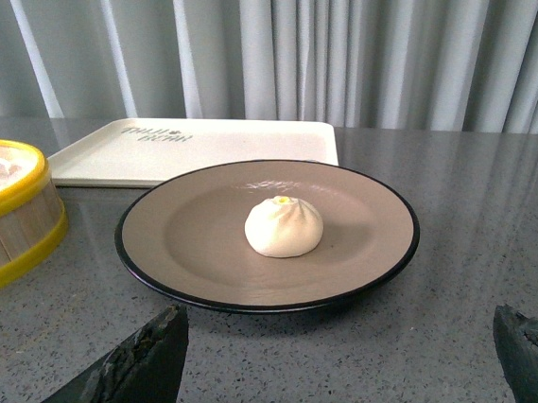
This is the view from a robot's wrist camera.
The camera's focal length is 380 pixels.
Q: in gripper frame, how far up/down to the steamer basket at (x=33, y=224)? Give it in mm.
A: You'd move 78 mm down.
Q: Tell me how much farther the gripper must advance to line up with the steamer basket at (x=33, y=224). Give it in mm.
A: About 191 mm.
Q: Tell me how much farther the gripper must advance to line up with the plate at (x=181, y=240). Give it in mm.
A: About 173 mm.
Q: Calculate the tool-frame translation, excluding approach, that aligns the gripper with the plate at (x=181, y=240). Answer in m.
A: Shift 0.102 m left and 0.083 m down.
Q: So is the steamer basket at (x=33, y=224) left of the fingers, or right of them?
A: From what I can see, left.
